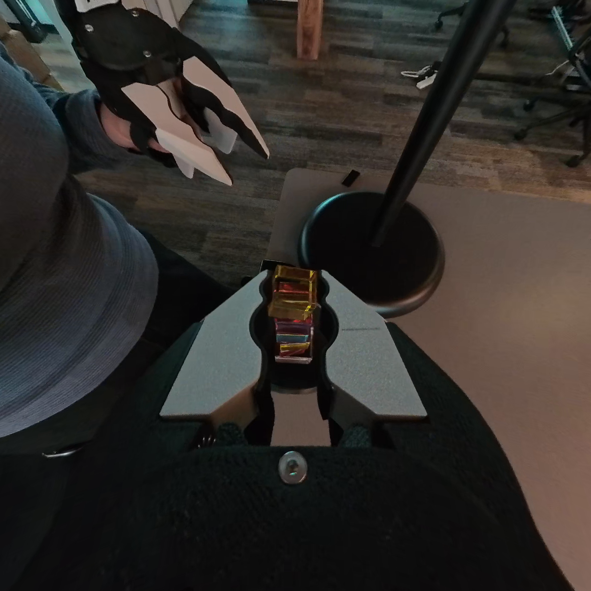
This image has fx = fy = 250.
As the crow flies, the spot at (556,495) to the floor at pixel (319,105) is 238.8 cm.
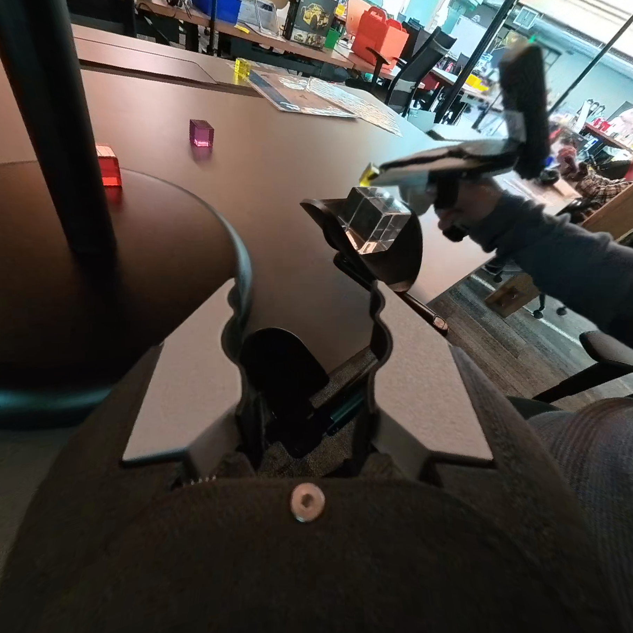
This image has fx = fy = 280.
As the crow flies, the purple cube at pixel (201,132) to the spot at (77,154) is 28.7 cm.
